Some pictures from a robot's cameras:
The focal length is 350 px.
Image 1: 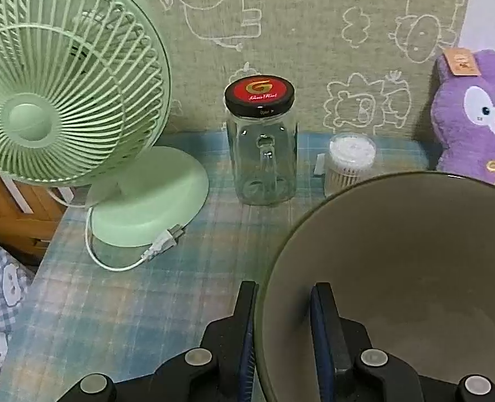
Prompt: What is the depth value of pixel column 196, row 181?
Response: around 0.435 m

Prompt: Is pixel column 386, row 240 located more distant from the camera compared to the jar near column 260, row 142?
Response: nope

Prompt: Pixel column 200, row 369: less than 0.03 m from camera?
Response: nope

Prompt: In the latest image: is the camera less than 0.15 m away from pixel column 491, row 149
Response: nope

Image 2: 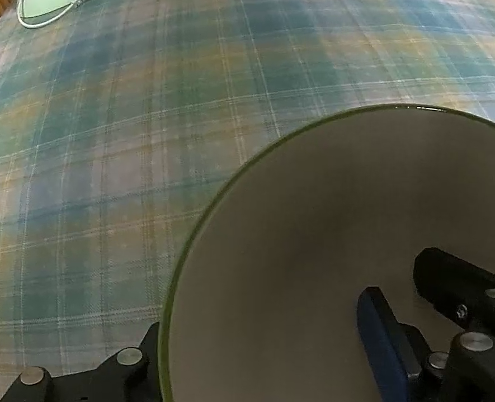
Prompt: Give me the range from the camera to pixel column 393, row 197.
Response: around 0.104 m

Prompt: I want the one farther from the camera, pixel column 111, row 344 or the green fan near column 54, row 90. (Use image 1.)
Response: pixel column 111, row 344

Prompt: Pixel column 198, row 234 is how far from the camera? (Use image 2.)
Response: around 0.079 m

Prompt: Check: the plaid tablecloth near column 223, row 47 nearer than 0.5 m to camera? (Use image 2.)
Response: yep

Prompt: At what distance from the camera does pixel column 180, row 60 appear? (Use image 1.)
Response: around 0.431 m

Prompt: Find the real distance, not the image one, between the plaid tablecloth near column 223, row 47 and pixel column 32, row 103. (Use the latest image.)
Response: around 0.171 m

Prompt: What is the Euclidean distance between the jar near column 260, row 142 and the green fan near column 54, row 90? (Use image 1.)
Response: around 0.202 m

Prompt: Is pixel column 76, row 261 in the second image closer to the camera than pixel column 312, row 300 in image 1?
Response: nope

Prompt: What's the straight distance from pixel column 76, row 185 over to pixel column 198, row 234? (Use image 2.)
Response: around 0.161 m

